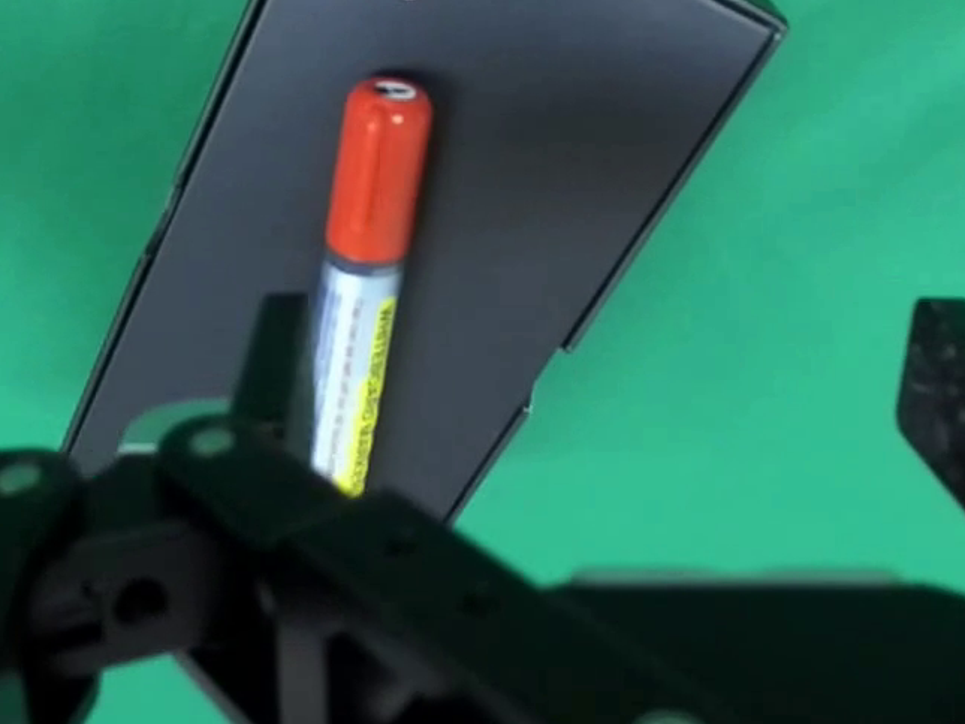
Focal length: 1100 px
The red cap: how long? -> approx. 41 millimetres
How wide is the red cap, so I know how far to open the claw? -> approx. 18 millimetres
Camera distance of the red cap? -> approx. 221 millimetres
